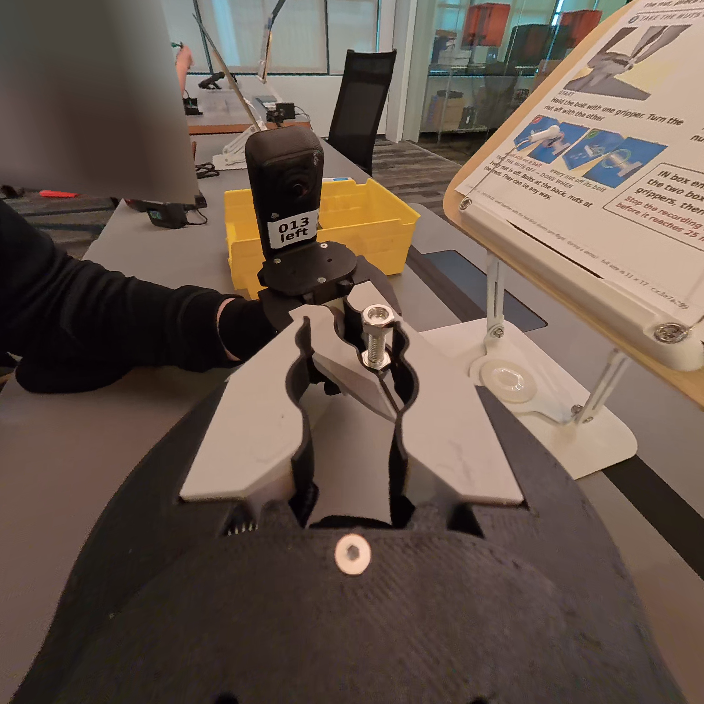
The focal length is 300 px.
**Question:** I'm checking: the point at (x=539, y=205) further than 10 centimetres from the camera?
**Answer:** Yes

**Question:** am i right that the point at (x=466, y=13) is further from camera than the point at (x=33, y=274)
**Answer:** Yes

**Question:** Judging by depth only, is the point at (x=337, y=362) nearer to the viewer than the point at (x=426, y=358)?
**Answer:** No

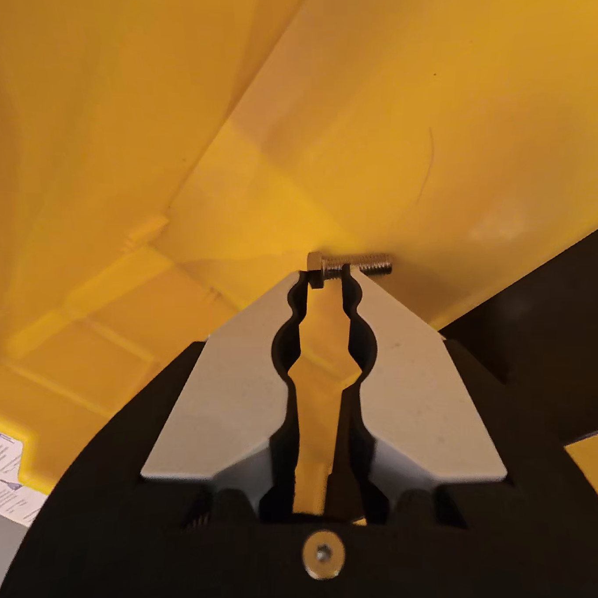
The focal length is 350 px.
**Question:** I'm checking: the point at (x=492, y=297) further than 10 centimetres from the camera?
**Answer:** Yes

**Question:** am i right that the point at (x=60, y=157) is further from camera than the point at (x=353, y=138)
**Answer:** No

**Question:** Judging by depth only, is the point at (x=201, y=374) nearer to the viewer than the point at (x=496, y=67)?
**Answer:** Yes

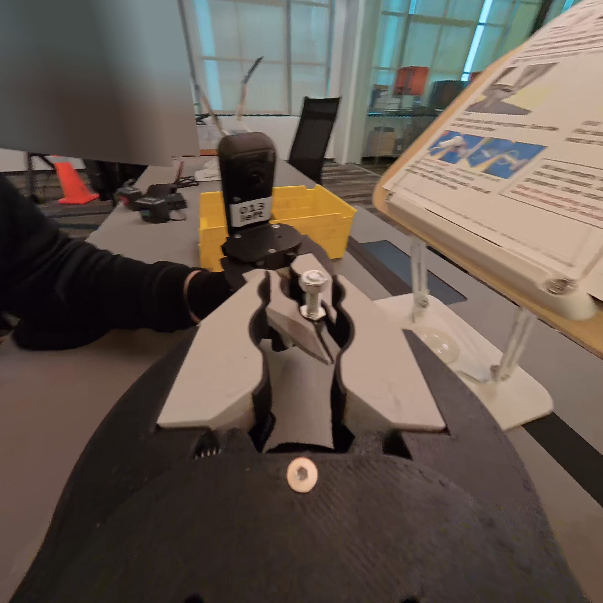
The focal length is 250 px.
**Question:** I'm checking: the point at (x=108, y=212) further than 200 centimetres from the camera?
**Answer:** Yes

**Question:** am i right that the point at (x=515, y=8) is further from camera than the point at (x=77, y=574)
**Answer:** Yes

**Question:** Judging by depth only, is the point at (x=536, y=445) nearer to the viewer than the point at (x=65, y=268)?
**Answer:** Yes

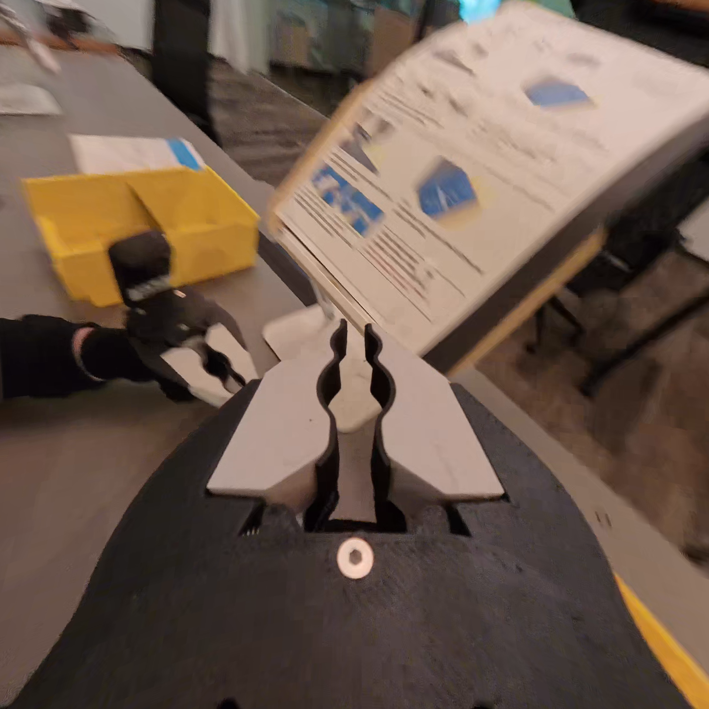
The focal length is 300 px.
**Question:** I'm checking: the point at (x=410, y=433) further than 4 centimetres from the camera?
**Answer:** Yes

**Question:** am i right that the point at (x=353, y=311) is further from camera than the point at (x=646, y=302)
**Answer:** No

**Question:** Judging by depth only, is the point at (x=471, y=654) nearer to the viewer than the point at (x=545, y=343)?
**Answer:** Yes

